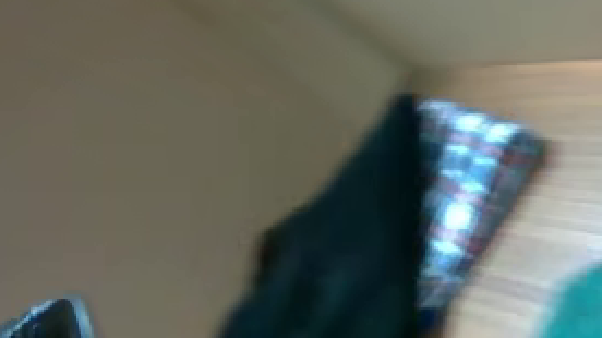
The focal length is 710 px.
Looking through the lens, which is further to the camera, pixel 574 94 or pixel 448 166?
pixel 448 166

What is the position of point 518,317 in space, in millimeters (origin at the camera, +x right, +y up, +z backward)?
(181, -124, -585)

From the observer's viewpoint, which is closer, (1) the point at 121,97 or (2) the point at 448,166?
(2) the point at 448,166

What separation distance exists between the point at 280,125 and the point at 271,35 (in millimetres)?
122

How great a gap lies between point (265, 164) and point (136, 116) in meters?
0.173

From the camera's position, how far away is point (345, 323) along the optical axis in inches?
26.78

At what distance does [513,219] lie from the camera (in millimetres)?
652

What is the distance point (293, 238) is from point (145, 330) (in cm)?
25.7

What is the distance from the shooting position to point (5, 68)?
0.886m

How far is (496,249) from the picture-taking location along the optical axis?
651mm

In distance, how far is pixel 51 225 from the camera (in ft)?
2.973

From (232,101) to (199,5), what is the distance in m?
0.134

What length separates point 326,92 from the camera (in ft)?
3.286

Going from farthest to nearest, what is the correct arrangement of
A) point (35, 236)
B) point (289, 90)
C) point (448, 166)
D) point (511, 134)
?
1. point (289, 90)
2. point (35, 236)
3. point (448, 166)
4. point (511, 134)

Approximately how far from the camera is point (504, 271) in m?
0.626

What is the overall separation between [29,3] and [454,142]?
1.741ft

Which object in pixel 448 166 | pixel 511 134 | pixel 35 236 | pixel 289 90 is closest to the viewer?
pixel 511 134

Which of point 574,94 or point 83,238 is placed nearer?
point 574,94

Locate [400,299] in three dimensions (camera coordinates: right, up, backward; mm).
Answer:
(93, -119, -659)

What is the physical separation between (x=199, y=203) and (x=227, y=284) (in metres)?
0.110

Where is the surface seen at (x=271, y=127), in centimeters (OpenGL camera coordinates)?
(-3.5, 5.7, -98.3)

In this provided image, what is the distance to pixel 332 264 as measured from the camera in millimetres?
718

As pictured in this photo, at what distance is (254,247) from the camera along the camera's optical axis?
94.6cm
